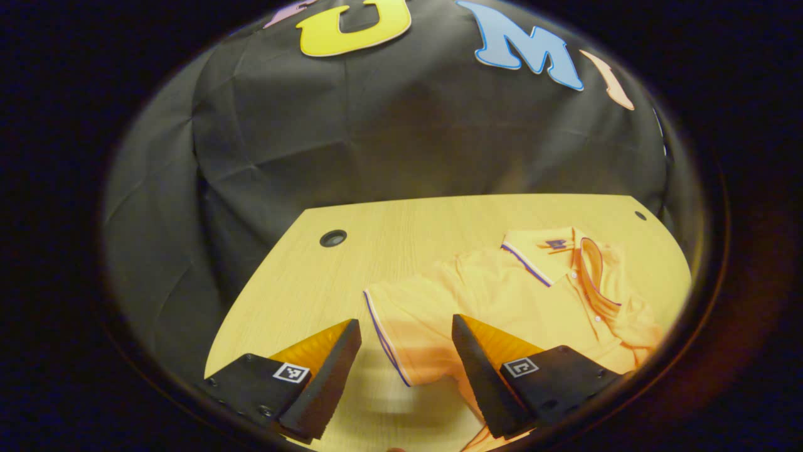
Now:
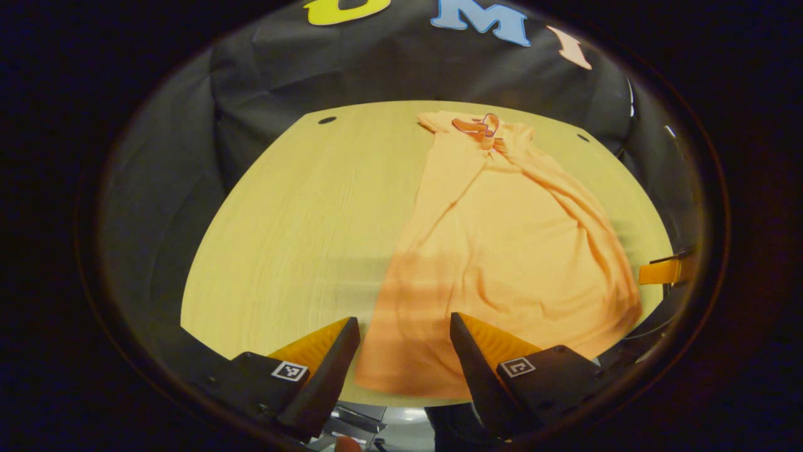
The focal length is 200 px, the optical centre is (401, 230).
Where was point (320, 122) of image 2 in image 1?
[323, 239]
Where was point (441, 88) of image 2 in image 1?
[495, 172]
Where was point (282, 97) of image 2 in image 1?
[273, 177]
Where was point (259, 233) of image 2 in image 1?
out of view
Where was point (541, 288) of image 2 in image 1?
out of view
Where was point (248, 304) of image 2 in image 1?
out of view
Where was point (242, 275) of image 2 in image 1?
out of view
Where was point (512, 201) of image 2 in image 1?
out of view
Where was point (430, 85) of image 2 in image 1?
[481, 169]
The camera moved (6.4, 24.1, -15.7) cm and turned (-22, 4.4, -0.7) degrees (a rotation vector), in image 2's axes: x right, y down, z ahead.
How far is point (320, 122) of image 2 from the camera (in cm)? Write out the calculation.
Same point in image 1: (323, 239)
Lens distortion: too large to triangulate
Depth by eye ≈ 47.2 cm
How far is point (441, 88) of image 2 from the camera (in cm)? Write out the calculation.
Same point in image 1: (495, 172)
Lens distortion: too large to triangulate
Depth by eye ≈ 51.4 cm
